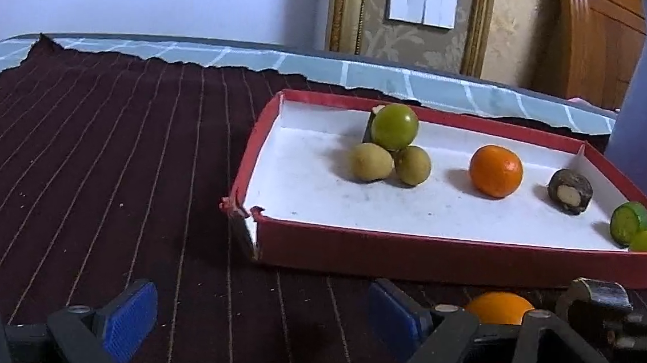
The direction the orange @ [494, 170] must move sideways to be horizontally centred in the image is left.
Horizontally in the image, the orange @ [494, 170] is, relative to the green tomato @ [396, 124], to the right.
